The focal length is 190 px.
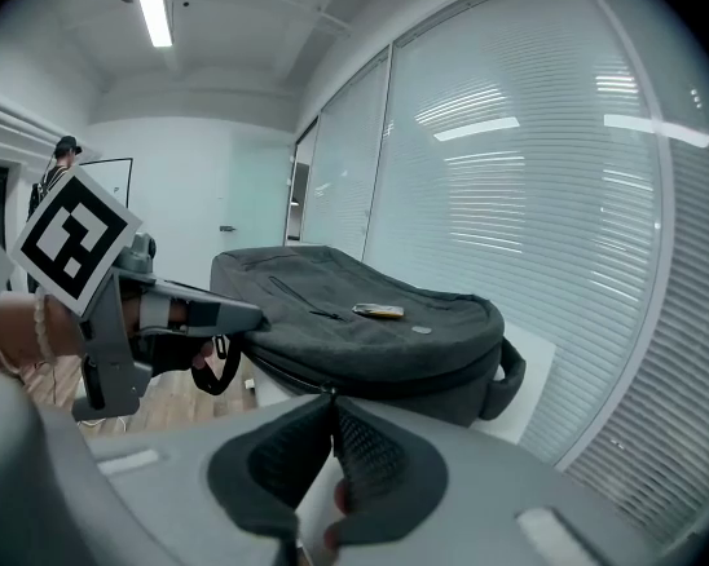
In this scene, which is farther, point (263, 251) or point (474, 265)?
point (474, 265)

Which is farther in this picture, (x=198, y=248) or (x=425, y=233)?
(x=198, y=248)

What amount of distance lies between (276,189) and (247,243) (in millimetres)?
884

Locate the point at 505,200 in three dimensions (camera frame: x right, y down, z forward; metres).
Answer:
(0.461, -0.255, 0.505)

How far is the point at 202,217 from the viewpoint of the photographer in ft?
6.93

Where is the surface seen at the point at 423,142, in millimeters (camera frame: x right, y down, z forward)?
(309, -611, 745)

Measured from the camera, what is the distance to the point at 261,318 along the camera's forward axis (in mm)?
175

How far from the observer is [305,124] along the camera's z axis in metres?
2.10

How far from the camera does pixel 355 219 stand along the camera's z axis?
1.16m

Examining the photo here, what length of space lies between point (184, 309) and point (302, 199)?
9.496 feet

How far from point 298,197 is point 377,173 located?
201.4 cm

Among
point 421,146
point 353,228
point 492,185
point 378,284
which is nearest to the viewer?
point 378,284

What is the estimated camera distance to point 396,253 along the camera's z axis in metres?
0.89

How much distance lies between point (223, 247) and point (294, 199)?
4.010ft

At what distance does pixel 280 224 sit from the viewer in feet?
8.83

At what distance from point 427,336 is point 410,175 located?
0.83 meters

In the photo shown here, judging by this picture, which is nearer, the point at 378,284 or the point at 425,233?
the point at 378,284

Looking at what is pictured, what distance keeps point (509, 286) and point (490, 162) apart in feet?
1.32

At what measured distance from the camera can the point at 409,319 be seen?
26.2 cm

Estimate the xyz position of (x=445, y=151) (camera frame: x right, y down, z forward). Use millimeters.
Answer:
(361, -513, 664)

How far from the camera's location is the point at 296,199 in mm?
2661

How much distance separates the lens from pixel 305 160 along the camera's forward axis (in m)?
2.41

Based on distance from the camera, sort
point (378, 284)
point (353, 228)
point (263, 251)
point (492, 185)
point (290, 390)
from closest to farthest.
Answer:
point (290, 390) → point (263, 251) → point (378, 284) → point (492, 185) → point (353, 228)
